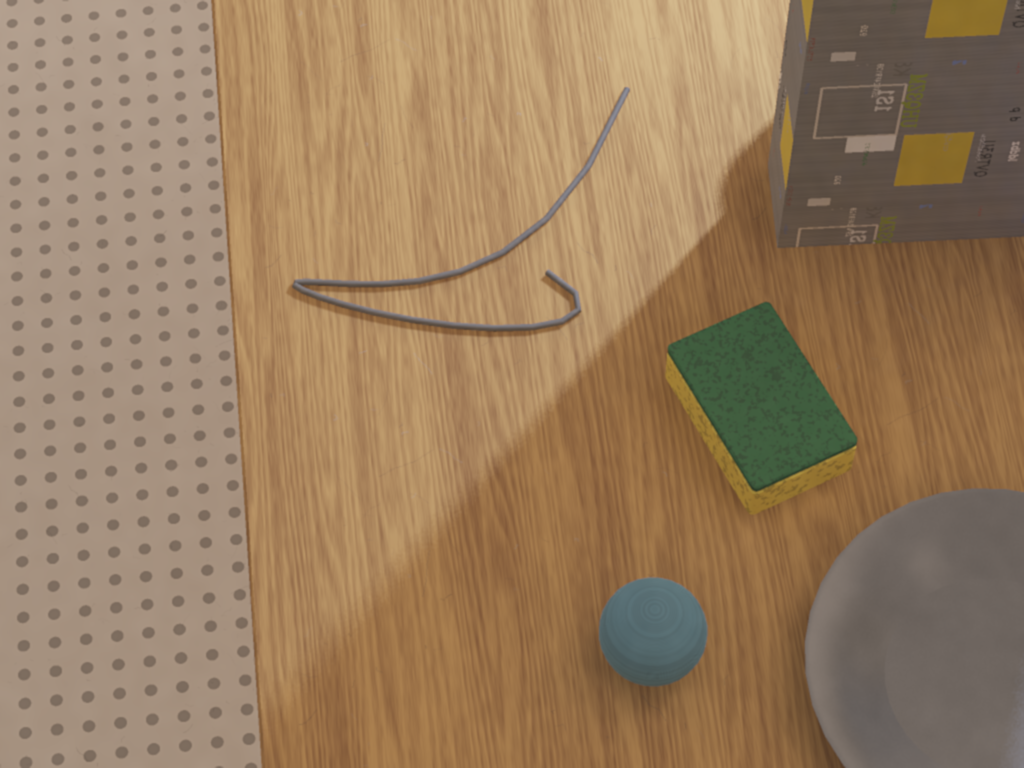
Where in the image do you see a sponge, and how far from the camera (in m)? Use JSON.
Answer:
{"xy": [760, 407], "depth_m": 1.411}

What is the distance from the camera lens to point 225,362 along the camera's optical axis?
255.5 cm

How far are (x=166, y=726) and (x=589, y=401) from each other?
102.8 centimetres

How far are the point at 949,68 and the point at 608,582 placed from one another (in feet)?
1.074

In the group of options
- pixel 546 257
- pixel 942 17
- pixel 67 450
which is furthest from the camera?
pixel 67 450

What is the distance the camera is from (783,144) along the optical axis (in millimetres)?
1448

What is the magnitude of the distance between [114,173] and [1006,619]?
1.490 m

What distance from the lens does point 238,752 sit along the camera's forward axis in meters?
2.355

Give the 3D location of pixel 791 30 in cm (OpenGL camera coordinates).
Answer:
(15.0, 19.0, -139.0)

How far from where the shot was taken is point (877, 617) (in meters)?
1.378

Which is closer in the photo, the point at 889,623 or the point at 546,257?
the point at 889,623

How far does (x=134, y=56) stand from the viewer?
107.83 inches

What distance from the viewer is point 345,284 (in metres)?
1.489

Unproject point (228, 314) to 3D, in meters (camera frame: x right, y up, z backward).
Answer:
(-0.282, 0.069, -2.582)

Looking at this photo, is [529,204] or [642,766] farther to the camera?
[529,204]

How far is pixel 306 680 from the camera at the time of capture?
4.504ft

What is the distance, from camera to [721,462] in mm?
1424

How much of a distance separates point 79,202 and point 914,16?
1484mm
